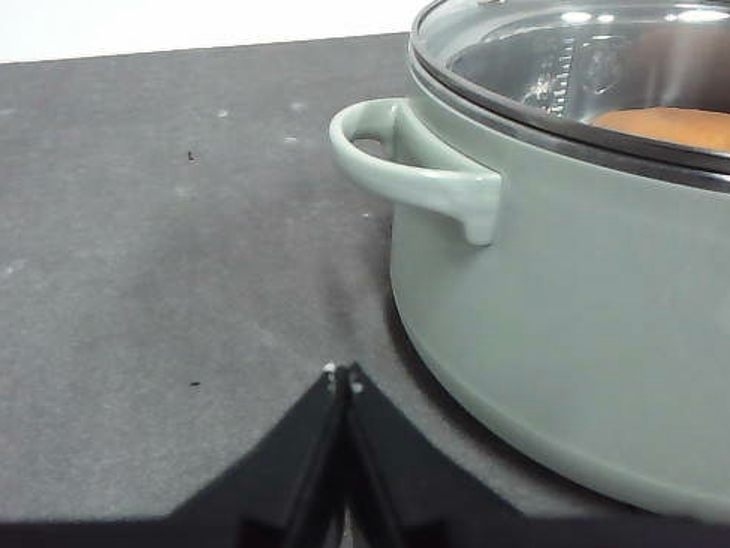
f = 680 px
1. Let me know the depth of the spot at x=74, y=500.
The camera is 0.251 m from the spot at x=74, y=500.
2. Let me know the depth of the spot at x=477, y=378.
The camera is 0.242 m from the spot at x=477, y=378.
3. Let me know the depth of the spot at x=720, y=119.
The camera is 0.296 m from the spot at x=720, y=119.
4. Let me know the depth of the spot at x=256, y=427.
The camera is 0.280 m from the spot at x=256, y=427.
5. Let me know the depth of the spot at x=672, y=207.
The camera is 0.172 m from the spot at x=672, y=207.
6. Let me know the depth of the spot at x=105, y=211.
The camera is 0.430 m from the spot at x=105, y=211.
